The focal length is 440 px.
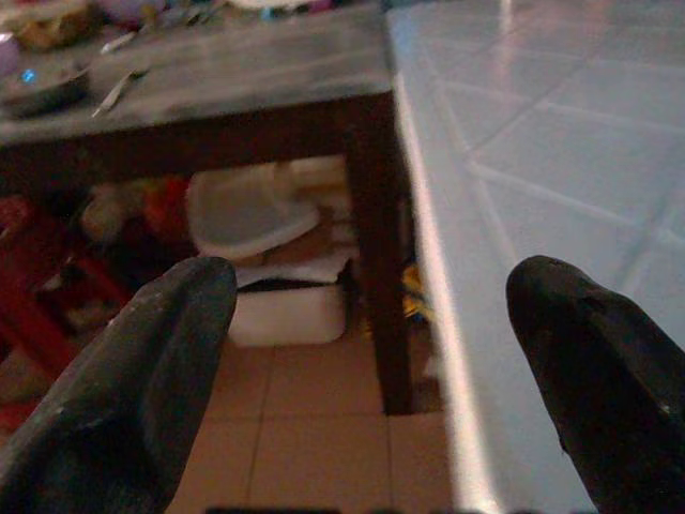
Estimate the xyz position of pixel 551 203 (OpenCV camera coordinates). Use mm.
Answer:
(100, -25, 210)

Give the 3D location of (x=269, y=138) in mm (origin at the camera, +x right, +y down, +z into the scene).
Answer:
(-83, -126, 466)

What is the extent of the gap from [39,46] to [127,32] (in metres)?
0.160

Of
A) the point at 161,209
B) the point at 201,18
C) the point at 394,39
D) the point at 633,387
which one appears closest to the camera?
the point at 633,387

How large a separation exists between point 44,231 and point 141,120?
56.7cm

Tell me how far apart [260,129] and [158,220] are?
71.0cm

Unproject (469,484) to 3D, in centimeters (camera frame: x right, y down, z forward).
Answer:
(3.5, 6.4, 12.2)

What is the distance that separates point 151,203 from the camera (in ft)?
3.444

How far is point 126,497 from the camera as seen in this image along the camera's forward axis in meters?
0.061

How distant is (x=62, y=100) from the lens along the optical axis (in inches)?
19.28

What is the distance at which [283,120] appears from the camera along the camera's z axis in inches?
17.71

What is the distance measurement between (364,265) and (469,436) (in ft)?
1.596

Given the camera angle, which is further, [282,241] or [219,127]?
[282,241]

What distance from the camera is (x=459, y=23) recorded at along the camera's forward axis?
0.540 m

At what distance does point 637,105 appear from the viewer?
0.928ft

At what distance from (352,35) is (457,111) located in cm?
29.4

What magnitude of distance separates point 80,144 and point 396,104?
1.127 feet

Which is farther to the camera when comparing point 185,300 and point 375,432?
point 375,432

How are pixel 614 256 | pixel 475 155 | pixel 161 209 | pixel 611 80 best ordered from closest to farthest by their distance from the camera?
pixel 614 256, pixel 475 155, pixel 611 80, pixel 161 209

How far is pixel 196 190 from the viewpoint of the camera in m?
1.067

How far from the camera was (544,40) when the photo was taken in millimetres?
431

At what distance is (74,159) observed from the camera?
48.8 cm

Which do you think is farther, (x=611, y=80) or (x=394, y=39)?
(x=394, y=39)
